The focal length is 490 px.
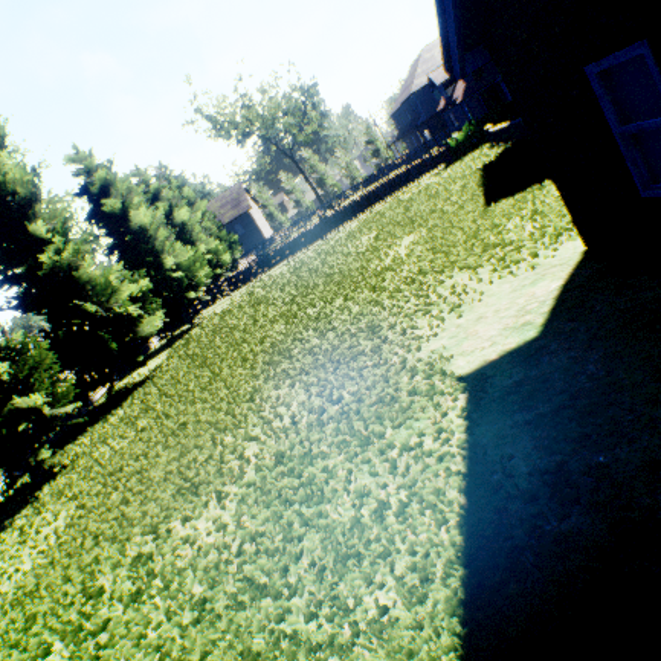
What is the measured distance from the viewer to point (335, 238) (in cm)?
2909

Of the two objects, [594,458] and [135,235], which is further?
[135,235]

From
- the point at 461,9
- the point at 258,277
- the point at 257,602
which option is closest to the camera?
the point at 257,602

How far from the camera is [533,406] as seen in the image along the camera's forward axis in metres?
4.89

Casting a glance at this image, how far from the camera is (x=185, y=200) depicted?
45.2 metres

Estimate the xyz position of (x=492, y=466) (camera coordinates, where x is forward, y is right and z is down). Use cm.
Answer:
(447, 144, 120)

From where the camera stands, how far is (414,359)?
732cm

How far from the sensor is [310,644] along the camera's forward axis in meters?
3.84

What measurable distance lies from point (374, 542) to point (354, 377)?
3685 millimetres

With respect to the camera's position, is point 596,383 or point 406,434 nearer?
point 596,383

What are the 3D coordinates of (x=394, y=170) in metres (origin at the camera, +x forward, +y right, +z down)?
(58.01, 7.71, -19.37)

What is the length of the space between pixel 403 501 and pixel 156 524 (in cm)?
431

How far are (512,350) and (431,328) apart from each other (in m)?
2.04

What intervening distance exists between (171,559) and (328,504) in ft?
7.39

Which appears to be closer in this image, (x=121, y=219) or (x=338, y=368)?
(x=338, y=368)

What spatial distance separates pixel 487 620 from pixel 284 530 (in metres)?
2.57

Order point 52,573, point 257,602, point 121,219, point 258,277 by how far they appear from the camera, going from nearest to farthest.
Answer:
point 257,602, point 52,573, point 121,219, point 258,277

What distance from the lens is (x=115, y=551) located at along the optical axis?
7276 millimetres

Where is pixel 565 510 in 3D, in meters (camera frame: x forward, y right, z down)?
(3.65, 1.70, 1.29)

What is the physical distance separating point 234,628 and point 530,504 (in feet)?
9.04

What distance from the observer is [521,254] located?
8.88 m

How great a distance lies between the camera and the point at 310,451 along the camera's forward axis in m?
6.59

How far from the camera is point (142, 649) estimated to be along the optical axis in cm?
485
